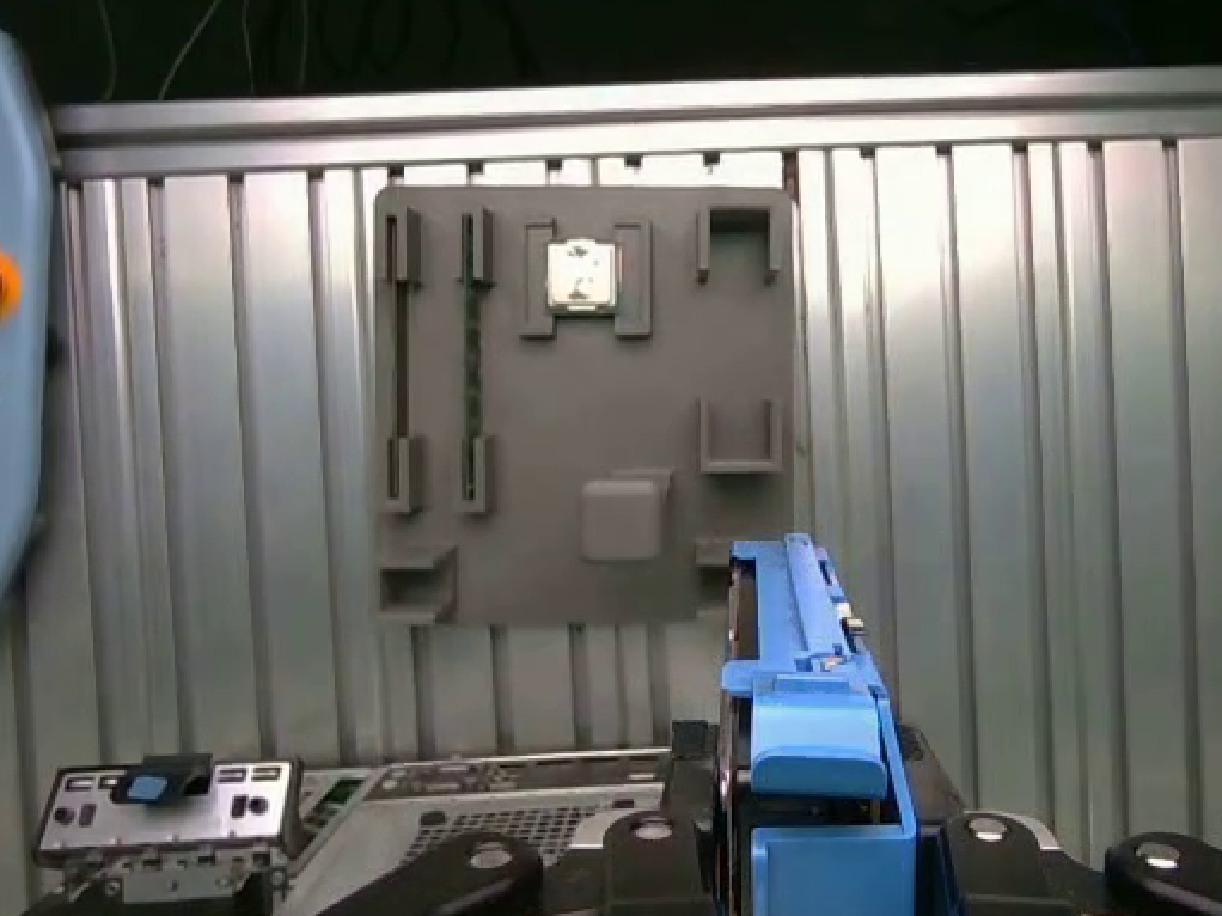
> I want to know how far the grey parts tray is from the camera.
472 mm
> Set the gripper width for the grey parts tray: how wide is it?
202 mm
